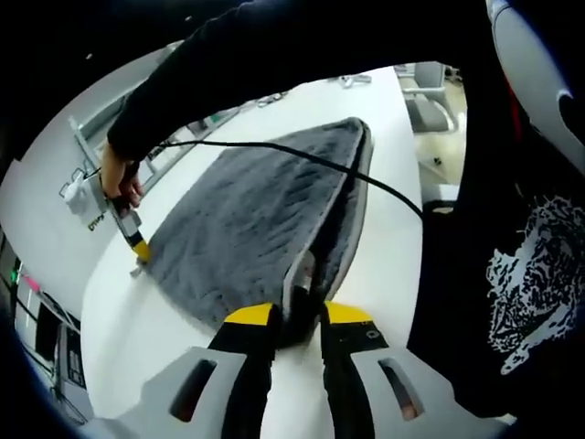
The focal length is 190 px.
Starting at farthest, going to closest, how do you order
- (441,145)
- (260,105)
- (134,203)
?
(441,145), (260,105), (134,203)

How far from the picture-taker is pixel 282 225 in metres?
0.187

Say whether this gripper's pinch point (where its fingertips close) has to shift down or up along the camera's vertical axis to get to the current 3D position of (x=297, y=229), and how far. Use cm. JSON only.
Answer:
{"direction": "up", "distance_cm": 4.1}

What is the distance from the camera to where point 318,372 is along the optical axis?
94 mm

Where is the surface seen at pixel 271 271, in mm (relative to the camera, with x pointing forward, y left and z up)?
(155, 21, -43)

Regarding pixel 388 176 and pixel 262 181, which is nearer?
pixel 388 176

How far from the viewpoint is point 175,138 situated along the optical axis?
2069mm

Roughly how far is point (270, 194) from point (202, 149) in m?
0.776

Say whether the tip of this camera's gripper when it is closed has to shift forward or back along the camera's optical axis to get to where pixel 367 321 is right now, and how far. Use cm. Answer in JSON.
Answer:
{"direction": "back", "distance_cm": 4.1}

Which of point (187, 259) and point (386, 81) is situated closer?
point (187, 259)

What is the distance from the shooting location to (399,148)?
0.218 m

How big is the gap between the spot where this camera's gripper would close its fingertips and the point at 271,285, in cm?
2.7

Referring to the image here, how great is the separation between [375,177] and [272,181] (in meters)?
0.128

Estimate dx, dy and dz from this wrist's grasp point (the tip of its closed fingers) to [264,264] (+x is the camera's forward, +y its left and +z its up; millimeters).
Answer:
(38, 25, 11)

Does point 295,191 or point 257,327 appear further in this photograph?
point 295,191

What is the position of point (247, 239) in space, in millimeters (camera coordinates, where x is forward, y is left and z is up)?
(195, 50, -21)

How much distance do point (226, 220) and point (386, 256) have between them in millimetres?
186

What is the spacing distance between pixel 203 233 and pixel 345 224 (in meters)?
0.181

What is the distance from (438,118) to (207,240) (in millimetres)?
1078

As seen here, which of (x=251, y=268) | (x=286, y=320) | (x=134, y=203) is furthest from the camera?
(x=134, y=203)

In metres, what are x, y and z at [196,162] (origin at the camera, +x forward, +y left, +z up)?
(0.659, 0.387, 0.218)

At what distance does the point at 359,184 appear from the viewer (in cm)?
19.1

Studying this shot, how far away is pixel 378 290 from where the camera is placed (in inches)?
4.70

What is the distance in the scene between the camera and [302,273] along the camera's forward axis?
138 millimetres

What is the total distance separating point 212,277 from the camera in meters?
0.178

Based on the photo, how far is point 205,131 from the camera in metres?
2.257

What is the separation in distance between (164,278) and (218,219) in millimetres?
120
